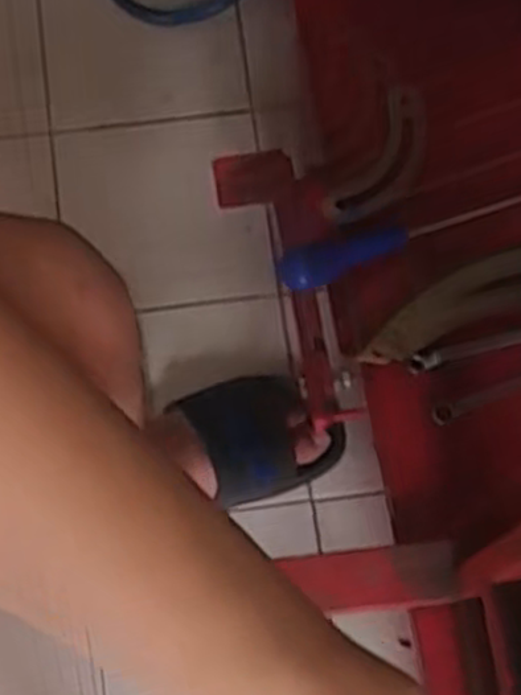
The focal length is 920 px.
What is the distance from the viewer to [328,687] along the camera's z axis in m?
0.228

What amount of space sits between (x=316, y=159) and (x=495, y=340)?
0.620ft

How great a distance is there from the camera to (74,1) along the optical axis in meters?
0.978

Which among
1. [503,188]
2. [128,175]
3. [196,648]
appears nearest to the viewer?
[196,648]

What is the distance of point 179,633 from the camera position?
22.5cm

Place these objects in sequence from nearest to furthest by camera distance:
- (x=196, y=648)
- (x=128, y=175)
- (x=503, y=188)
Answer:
1. (x=196, y=648)
2. (x=503, y=188)
3. (x=128, y=175)

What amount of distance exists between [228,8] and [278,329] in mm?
318

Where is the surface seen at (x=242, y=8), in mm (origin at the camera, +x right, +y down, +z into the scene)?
(-17, -318, 929)

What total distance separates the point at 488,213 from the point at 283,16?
1.173 feet

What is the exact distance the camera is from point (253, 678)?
22.3cm

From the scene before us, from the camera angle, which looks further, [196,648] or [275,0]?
[275,0]

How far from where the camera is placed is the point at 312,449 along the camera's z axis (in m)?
0.789

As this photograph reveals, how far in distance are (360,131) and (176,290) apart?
0.794 ft

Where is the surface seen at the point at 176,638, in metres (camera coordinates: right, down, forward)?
(-0.021, 0.074, 0.225)

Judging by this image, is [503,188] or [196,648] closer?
[196,648]

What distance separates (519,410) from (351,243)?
16.6 centimetres

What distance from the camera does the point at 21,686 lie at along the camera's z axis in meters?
0.729

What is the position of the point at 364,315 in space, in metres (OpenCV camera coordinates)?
(0.072, -0.021, 0.650)

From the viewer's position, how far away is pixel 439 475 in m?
0.626

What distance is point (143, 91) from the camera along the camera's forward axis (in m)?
0.943

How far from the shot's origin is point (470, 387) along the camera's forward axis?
643 mm

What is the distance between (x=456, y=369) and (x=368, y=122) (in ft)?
0.639
